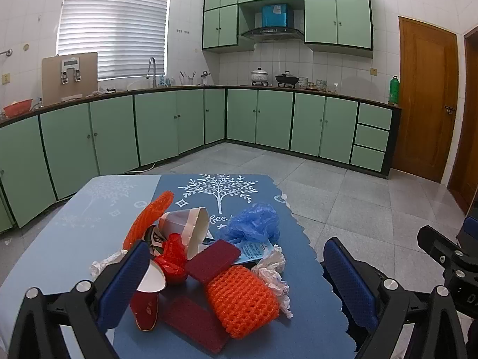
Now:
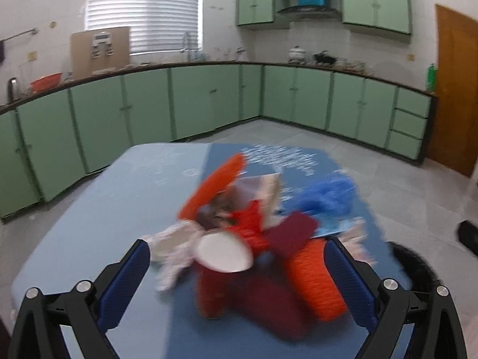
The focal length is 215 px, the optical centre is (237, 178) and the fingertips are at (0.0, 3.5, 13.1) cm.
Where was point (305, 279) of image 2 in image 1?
[217, 301]
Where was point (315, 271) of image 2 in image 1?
[228, 294]
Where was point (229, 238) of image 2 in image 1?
[151, 265]
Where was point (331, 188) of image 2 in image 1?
[255, 218]
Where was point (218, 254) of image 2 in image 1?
[143, 278]
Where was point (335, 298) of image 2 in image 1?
[241, 318]
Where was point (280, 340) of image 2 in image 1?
[205, 352]
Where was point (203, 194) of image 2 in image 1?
[138, 227]
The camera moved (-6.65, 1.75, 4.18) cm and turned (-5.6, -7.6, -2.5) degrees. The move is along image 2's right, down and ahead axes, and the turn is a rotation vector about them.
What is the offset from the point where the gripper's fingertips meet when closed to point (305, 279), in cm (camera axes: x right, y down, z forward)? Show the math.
In image 1: (217, 301)
Lens distortion: too large to triangulate
Depth ≈ 18.9 cm
Right of the camera ≈ 6.8 cm
Down from the camera ≈ 10.0 cm
Offset = (right, down, depth) − fingertips = (6.8, 10.0, 18.9) − (0.0, 3.5, 13.1) = (6.8, 6.5, 5.8) cm
Between the fingers? no
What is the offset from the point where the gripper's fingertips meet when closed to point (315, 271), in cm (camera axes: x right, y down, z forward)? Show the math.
In image 1: (228, 294)
Lens distortion: too large to triangulate
Depth ≈ 19.3 cm
Right of the camera ≈ 8.0 cm
Down from the camera ≈ 9.4 cm
Offset = (right, down, depth) − fingertips = (8.0, 9.4, 19.3) − (0.0, 3.5, 13.1) = (8.0, 5.9, 6.2) cm
Between the fingers? no
